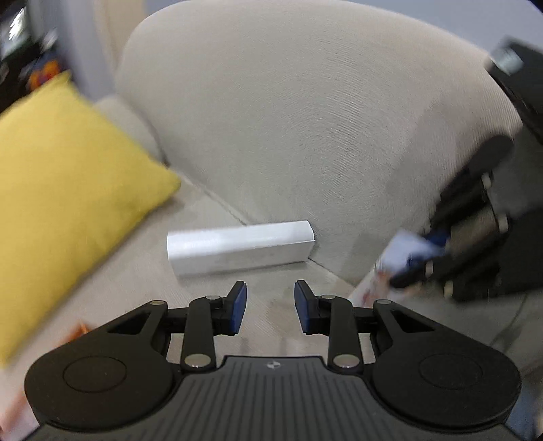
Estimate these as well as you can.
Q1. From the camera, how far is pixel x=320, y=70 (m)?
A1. 0.188m

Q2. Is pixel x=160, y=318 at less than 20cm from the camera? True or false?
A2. true

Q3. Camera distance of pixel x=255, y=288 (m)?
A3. 0.260m

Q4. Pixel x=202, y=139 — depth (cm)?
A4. 30.7cm

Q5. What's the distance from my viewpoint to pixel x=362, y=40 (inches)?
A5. 6.2in

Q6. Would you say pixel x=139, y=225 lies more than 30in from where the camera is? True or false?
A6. false

